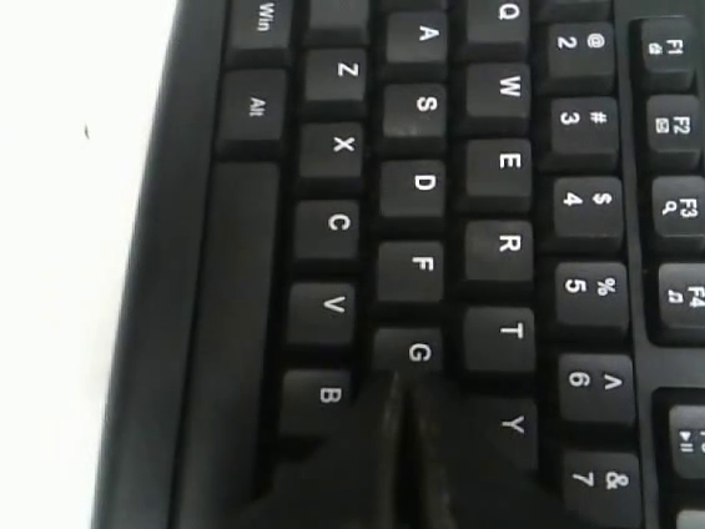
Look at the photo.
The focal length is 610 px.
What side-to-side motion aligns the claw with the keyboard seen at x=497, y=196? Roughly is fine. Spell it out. twenty millimetres to the right
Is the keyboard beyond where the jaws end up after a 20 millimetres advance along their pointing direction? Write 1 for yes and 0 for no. 1
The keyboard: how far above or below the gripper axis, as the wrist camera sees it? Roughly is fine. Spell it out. forty-two millimetres up
